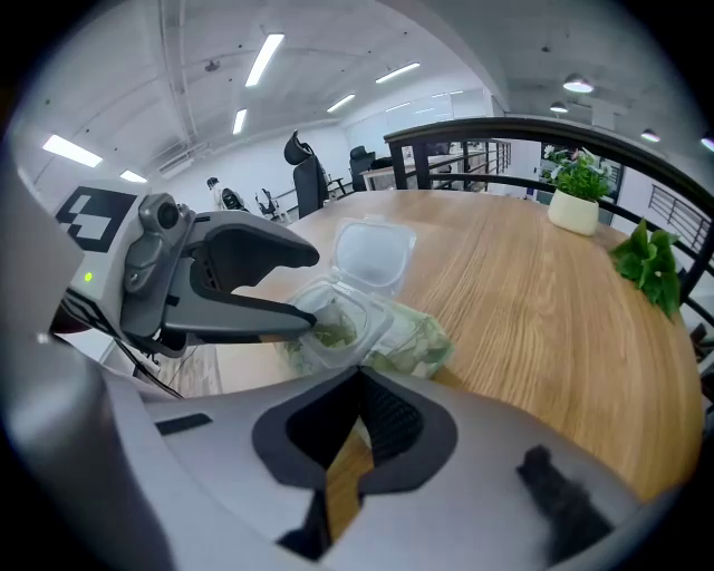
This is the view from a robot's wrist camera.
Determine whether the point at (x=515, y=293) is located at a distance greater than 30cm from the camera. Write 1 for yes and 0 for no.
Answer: 0
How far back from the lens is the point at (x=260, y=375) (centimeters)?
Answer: 17.6cm
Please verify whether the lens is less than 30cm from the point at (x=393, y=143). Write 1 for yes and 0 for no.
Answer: 0
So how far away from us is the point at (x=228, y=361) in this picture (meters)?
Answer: 0.201m
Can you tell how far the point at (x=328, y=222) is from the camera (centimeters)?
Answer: 56.3cm
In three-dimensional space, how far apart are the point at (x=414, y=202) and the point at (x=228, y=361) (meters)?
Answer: 0.620m
